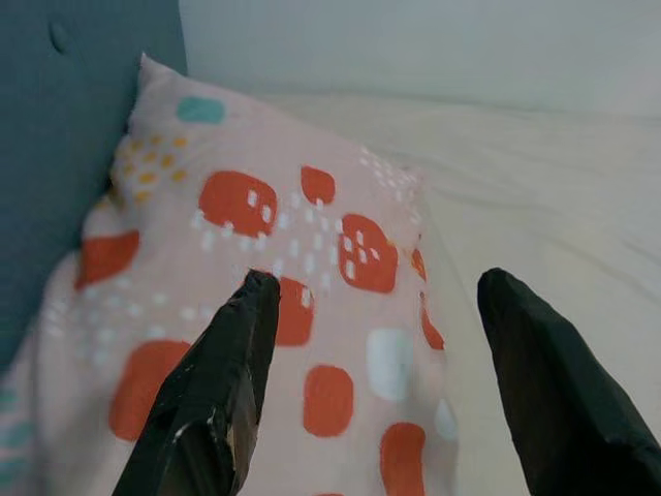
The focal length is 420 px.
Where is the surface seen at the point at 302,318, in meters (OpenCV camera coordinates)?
(-0.022, 0.051, 0.294)

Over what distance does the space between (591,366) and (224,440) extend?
0.062 metres

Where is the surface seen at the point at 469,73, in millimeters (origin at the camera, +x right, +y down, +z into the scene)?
(279, -353, 856)

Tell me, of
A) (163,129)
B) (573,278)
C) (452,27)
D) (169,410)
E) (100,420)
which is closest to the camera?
(169,410)

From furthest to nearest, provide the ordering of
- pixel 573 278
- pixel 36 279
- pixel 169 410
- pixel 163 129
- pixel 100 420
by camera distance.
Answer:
pixel 573 278 → pixel 163 129 → pixel 36 279 → pixel 100 420 → pixel 169 410

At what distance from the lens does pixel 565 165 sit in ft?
2.611

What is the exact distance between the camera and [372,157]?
0.503 meters

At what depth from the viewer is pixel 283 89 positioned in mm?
838

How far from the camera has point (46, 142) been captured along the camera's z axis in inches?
11.87

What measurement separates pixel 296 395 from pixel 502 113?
2.689 feet

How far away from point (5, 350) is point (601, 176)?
910 millimetres

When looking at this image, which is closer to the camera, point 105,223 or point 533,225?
point 105,223

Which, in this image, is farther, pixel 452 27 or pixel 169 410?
pixel 452 27

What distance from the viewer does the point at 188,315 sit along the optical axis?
26.8cm

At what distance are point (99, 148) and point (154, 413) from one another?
396 mm

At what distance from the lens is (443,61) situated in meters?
0.835

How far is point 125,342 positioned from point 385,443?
7.04 inches

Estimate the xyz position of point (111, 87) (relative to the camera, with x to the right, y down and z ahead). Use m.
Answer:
(-0.225, -0.160, 0.421)

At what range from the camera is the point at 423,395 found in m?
0.320

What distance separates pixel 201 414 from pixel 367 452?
234 millimetres

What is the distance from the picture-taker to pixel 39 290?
0.290 m

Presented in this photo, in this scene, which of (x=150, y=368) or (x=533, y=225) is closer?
(x=150, y=368)

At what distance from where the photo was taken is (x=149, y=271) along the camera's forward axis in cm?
28.2
